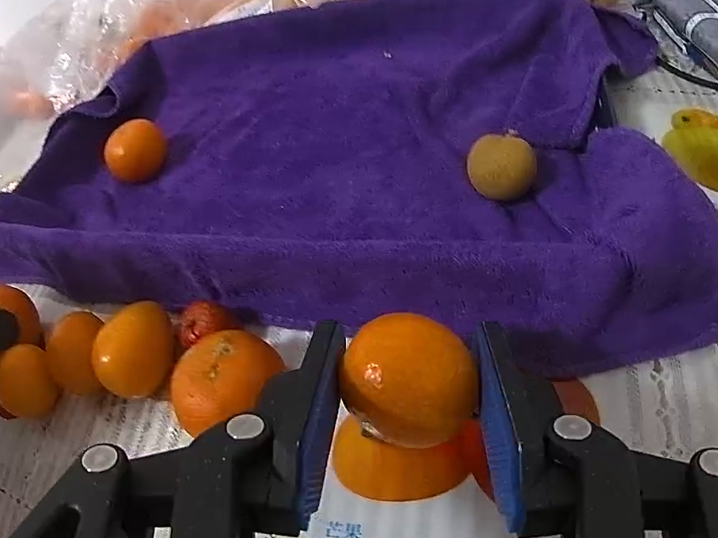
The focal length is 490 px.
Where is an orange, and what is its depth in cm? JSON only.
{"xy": [408, 378], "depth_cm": 9.8}
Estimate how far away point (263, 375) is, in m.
0.138
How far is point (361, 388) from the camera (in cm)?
9.9
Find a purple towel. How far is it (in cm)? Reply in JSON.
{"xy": [312, 189], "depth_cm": 22.3}
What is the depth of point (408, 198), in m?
0.206
